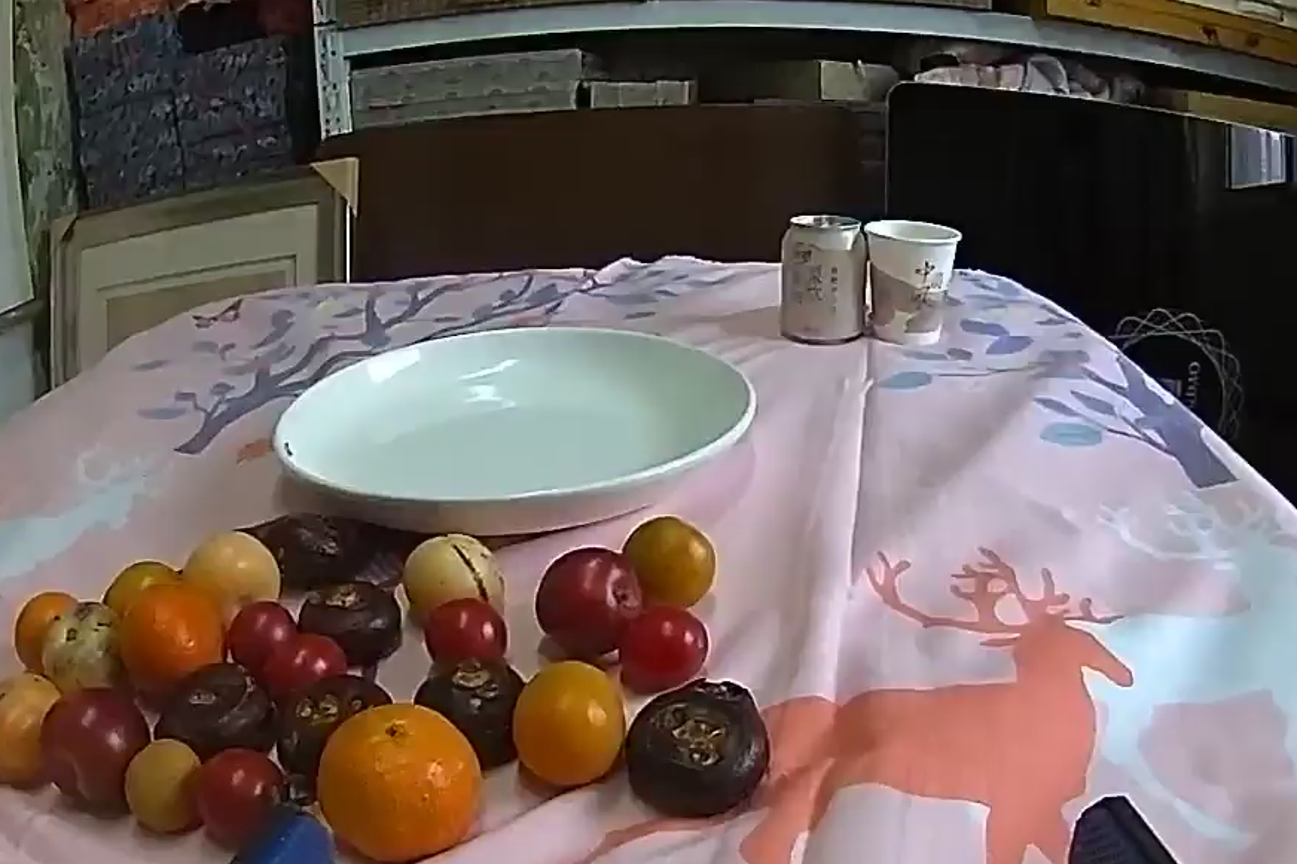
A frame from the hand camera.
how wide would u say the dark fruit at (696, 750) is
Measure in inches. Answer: 1.7 inches
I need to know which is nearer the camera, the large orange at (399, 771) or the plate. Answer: the large orange
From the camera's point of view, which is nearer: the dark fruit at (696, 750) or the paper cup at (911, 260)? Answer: the dark fruit
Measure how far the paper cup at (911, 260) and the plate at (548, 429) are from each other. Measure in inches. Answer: 11.9 inches
